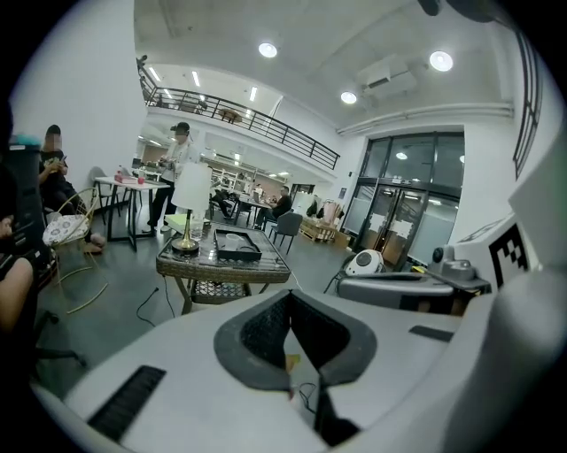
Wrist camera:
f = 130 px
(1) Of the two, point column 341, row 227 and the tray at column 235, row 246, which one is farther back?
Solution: Point column 341, row 227 is the farther one.
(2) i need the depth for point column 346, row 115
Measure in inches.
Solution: Point column 346, row 115 sits about 153.4 inches away.
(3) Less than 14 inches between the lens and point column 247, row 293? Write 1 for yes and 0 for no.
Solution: 0
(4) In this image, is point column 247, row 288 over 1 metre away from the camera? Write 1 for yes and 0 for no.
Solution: 0
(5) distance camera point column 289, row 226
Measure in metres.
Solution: That's 2.213 metres.
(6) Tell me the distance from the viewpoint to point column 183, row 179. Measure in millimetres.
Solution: Somewhere near 415 millimetres.
